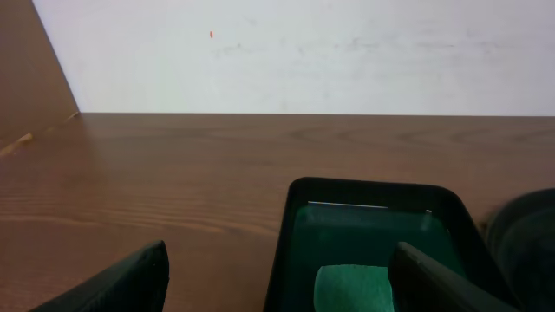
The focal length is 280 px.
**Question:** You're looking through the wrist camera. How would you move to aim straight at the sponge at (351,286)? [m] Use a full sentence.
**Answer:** In the wrist camera view, aligning the jaws with the sponge at (351,286) takes a move of 0.058 metres to the right and 0.120 metres down.

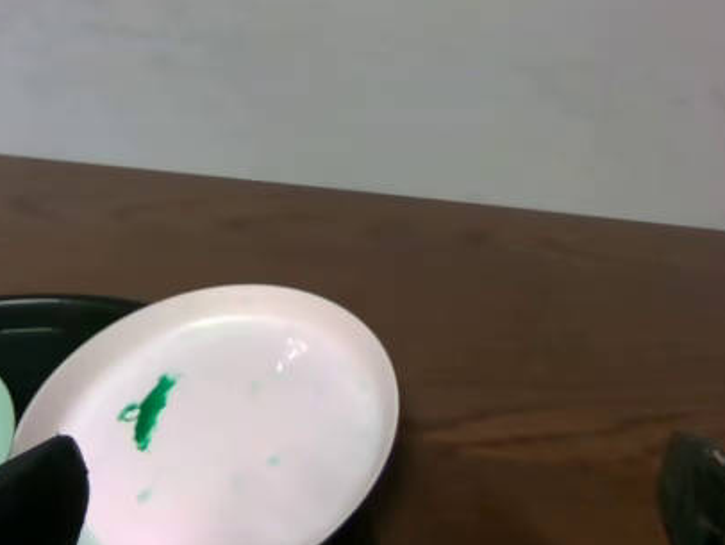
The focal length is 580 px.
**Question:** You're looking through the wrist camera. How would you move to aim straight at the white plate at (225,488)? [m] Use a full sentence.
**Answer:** In the wrist camera view, aligning the jaws with the white plate at (225,488) takes a move of 0.062 metres to the left and 0.128 metres down.

